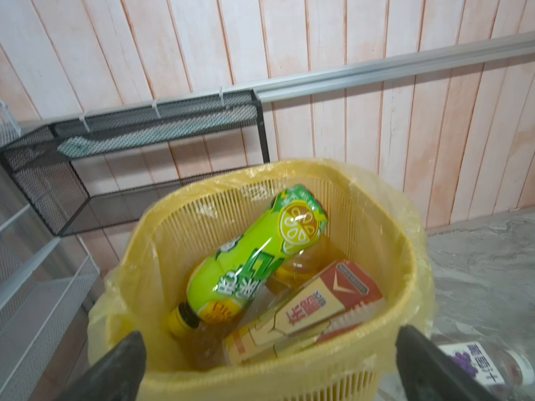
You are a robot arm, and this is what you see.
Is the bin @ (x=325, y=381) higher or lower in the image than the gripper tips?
Lower.
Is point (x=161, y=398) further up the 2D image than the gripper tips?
No.
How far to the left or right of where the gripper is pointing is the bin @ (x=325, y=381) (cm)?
3.4 centimeters right.
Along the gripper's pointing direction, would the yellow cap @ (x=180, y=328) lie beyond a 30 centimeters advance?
No.
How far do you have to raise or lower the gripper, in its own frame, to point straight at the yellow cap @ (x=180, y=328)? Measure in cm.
15.3 centimeters down.
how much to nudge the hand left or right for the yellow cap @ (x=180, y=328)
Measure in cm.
9.3 centimeters left.
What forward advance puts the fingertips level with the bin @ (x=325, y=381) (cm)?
3.0 centimeters.
